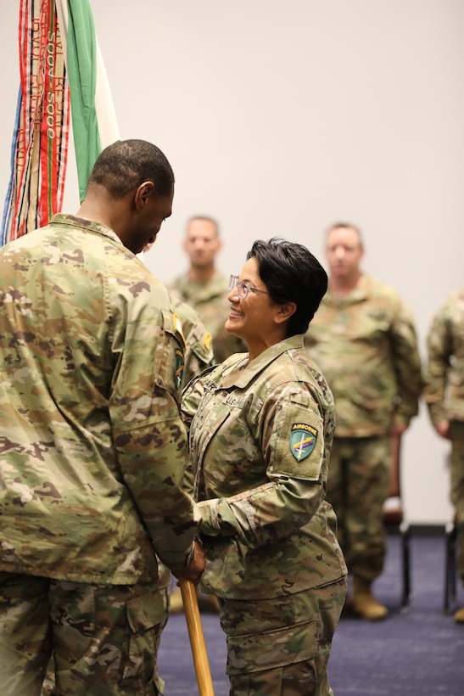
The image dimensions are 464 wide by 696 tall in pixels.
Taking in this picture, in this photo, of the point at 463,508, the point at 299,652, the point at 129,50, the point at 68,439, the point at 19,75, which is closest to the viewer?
the point at 68,439

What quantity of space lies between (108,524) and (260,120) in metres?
8.12

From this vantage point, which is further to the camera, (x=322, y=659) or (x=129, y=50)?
(x=129, y=50)

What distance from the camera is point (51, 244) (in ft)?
11.1

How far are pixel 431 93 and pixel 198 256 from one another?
9.56ft

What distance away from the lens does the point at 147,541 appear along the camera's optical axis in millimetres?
3414

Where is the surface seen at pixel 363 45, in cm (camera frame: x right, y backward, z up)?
(85, -1093, 196)

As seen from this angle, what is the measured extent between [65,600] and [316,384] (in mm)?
913

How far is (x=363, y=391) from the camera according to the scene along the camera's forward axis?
816 centimetres

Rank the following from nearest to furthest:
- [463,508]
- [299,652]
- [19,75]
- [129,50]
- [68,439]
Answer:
1. [68,439]
2. [299,652]
3. [19,75]
4. [463,508]
5. [129,50]

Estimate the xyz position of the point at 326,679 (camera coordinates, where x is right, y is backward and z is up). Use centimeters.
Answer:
(23, -406, -80)

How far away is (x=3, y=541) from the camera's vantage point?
3.24 metres

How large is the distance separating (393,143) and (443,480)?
227cm

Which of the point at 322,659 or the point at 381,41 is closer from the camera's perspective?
the point at 322,659

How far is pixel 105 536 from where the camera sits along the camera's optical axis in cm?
329

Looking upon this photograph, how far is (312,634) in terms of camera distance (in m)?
3.90

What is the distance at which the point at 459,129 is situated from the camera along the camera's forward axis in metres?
11.2

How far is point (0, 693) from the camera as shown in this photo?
3.29 meters

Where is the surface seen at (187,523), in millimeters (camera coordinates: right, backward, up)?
(-92, -3440, -358)

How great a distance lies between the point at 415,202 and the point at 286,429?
25.2 ft

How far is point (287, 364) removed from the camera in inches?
155

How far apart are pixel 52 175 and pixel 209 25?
6.52 metres

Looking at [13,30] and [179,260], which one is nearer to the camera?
[13,30]
